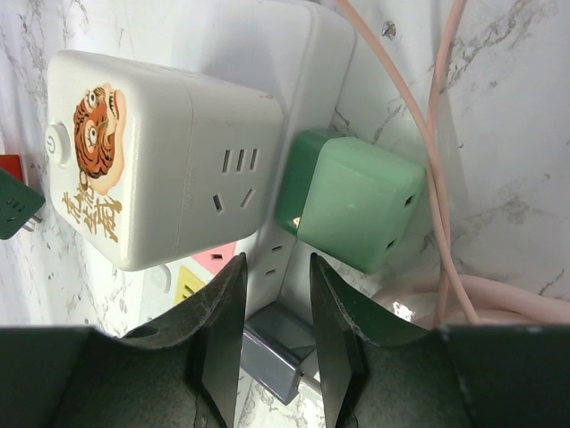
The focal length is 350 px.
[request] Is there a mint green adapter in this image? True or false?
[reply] true
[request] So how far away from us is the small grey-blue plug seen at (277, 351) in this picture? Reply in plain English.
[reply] It's roughly 151 mm from the lens.
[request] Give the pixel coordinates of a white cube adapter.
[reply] (159, 156)
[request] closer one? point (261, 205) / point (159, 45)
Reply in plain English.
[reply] Point (261, 205) is in front.
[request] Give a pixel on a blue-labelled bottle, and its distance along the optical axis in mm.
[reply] This photo doesn't show any blue-labelled bottle.
